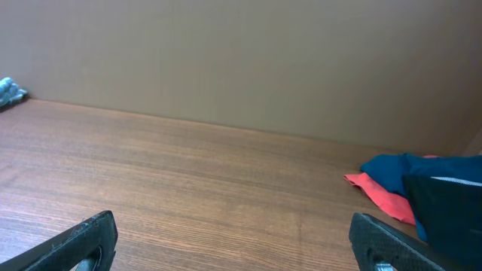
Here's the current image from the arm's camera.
Question: Suppose the left side of the image were blacked out. Would the part of the black garment located at (446, 202) be hidden?
Answer: no

Question: Is more or less of the black garment located at (446, 202) found on the photo's right half than on its left half?
Answer: more

